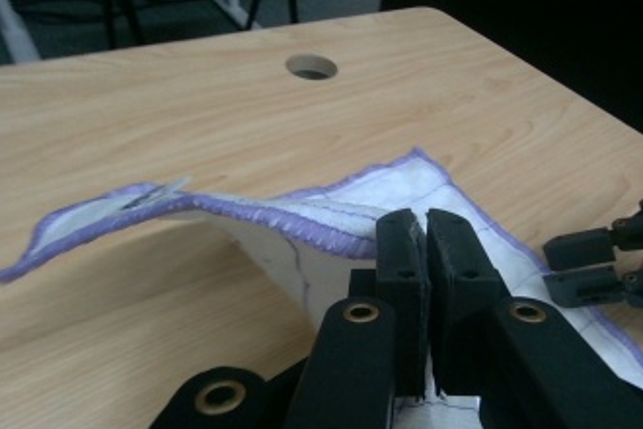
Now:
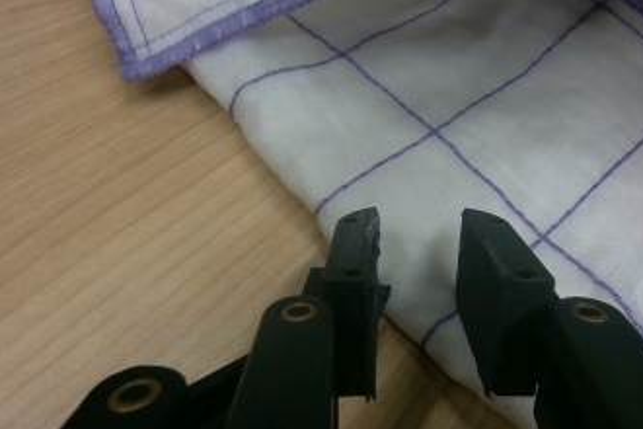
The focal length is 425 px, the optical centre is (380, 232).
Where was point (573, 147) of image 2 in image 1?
hidden
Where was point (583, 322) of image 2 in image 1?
on the gripper
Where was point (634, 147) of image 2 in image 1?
hidden
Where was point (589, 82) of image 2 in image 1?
hidden
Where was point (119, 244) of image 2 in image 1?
out of view
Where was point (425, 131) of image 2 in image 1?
hidden
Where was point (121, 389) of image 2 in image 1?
on the gripper
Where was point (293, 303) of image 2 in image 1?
on the gripper
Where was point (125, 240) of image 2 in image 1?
out of view
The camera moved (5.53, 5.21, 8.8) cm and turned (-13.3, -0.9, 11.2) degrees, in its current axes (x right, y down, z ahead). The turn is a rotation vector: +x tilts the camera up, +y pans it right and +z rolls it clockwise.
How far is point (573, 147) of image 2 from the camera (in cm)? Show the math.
Match in image 1: hidden, so can't triangulate
Depth by eye ≈ 14.2 cm
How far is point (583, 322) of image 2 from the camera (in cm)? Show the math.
Match in image 1: it moves with the camera, so can't triangulate
Depth by eye ≈ 6.6 cm
